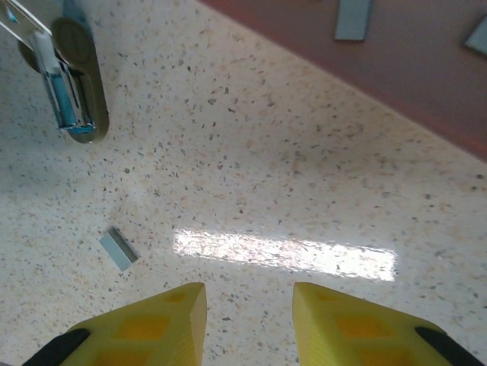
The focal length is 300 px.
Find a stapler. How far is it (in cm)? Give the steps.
Position in the image: (56, 45)
Edge pixels: (41, 75), (93, 45)
Apparent size = sqrt((93 - 41)^2 + (75 - 45)^2) = 60 px
Real size: about 3.3 cm
Distance from the camera = focal length * real size / apparent size = 300 * 3.3 / 60 = 16.5 cm
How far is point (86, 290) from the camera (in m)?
0.219
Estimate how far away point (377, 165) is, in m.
0.138
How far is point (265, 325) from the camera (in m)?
0.177
